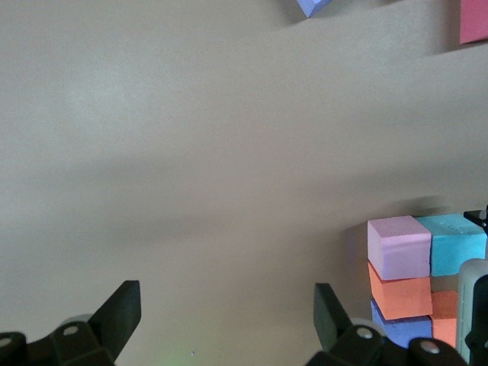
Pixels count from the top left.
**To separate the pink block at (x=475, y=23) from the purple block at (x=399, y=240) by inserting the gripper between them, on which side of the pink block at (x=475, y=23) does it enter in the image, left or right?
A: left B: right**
A

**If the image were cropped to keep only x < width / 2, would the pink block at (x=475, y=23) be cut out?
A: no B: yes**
B

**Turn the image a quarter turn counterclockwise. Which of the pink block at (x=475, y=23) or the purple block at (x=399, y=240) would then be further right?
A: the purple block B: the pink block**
A

